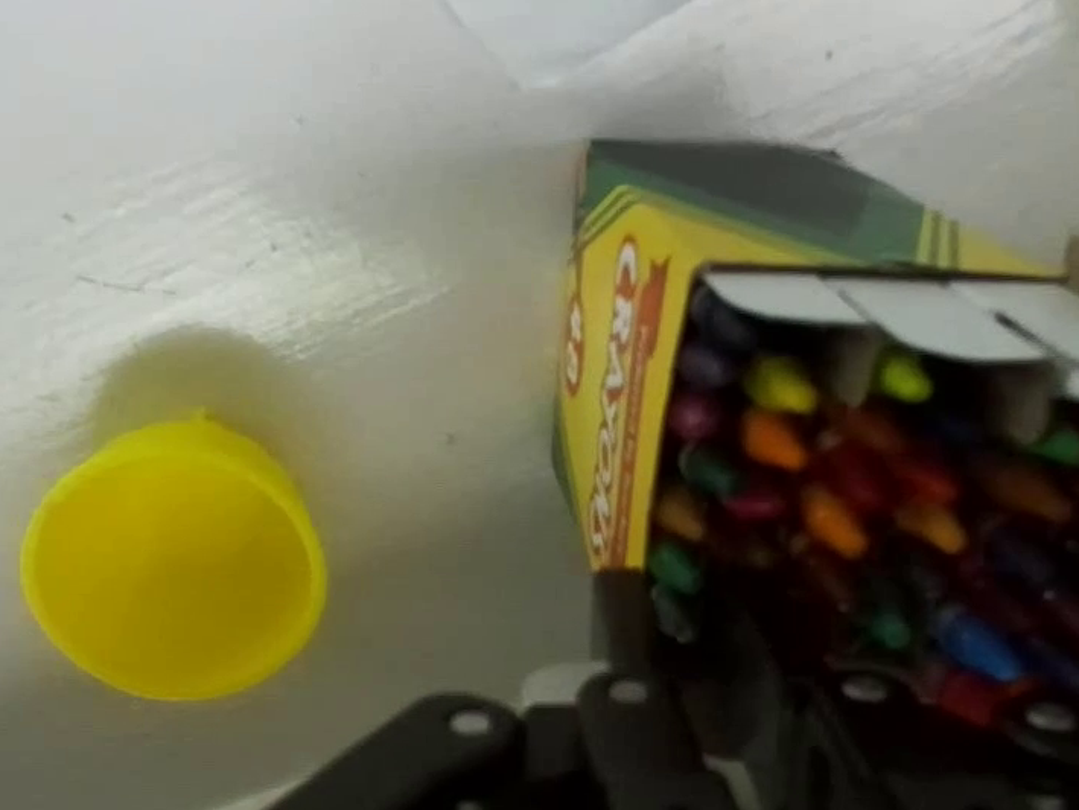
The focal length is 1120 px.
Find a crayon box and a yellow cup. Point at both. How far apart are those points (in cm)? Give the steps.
Crayon box: at (621, 384), depth: about 19.1 cm
Yellow cup: at (175, 564), depth: about 25.4 cm
Difference across the image: about 10.0 cm
Depth difference = 25.4 - 19.1 = 6.3 cm
Total distance = sqrt(difference across the image^2 + depth difference^2) = sqrt(10.0^2 + 6.3^2) = 11.8 cm
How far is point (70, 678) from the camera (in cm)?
27.7
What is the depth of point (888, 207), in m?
0.20
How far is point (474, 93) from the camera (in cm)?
22.3
